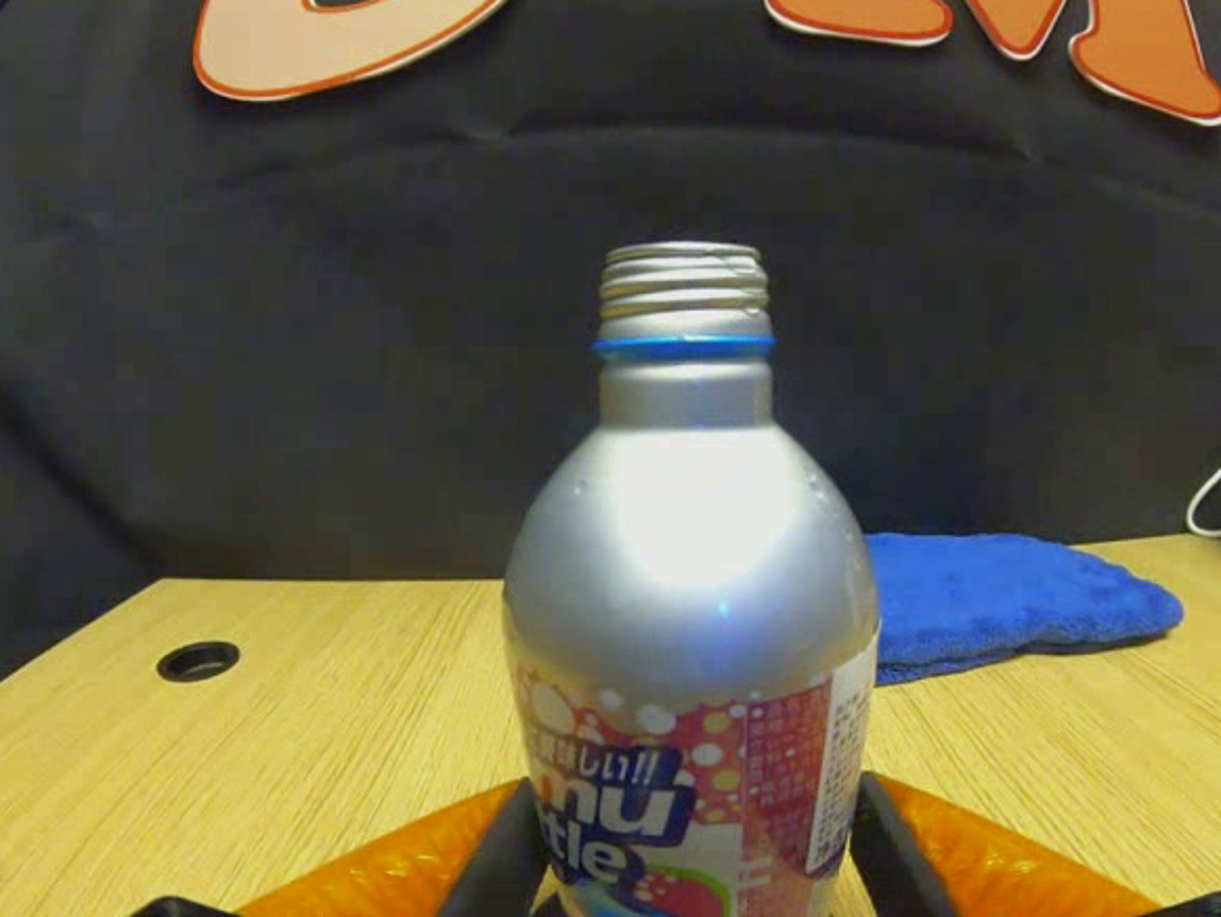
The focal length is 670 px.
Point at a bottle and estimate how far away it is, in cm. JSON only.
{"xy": [691, 609], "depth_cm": 8.4}
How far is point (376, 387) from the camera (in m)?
0.356
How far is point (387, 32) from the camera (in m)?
0.262
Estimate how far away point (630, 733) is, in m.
0.085
